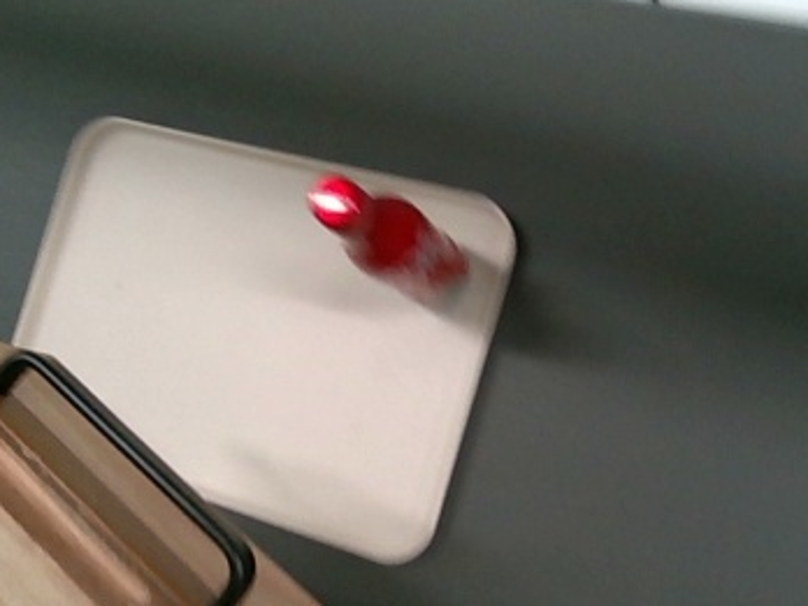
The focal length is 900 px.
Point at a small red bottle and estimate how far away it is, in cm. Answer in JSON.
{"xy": [393, 240], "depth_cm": 52.7}
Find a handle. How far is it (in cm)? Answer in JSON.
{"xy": [5, 374], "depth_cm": 39.8}
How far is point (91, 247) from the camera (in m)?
0.721
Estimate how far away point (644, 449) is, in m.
0.618
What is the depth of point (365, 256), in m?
0.525
